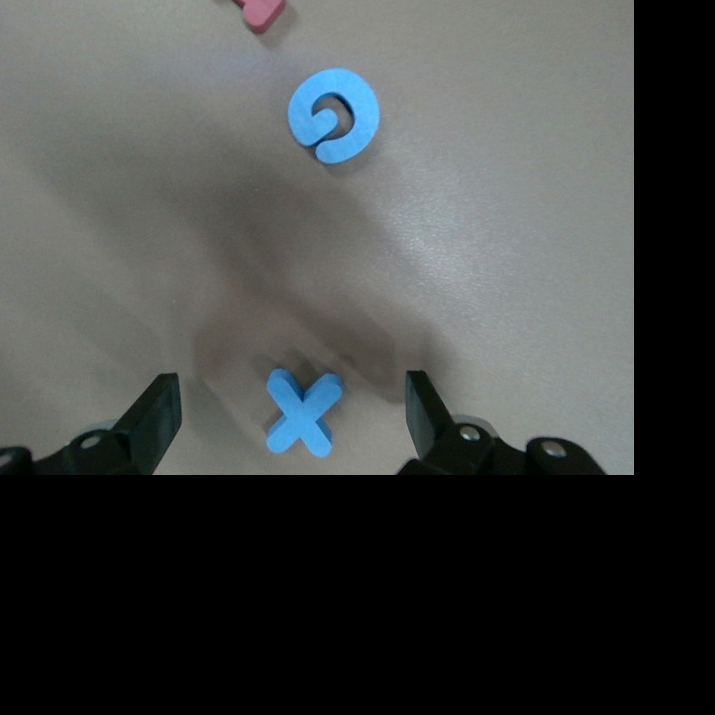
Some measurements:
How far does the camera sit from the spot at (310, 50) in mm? 139 millimetres
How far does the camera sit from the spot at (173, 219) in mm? 146 millimetres
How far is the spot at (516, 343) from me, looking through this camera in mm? 150 millimetres
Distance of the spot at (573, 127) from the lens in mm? 141 millimetres
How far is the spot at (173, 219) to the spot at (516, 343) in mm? 142 millimetres
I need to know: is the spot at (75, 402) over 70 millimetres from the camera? yes
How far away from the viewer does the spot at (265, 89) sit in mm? 141 millimetres
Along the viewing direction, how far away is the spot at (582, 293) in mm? 147 millimetres
